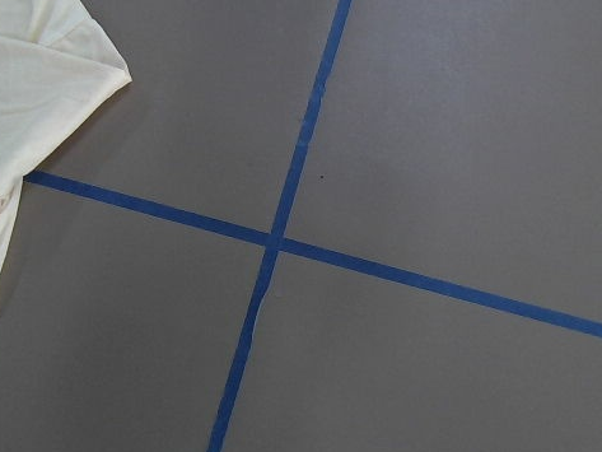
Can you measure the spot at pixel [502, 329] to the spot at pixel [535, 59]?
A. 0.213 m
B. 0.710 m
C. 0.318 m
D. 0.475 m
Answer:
A
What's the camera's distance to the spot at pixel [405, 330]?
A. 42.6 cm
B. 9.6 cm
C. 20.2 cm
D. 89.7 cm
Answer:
A
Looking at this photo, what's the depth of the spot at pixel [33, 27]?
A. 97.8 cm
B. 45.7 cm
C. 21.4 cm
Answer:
B
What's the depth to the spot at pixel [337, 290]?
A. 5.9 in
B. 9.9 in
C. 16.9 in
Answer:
C
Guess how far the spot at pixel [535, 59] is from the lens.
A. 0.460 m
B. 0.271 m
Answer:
A
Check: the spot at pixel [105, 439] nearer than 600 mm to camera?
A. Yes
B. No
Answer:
A
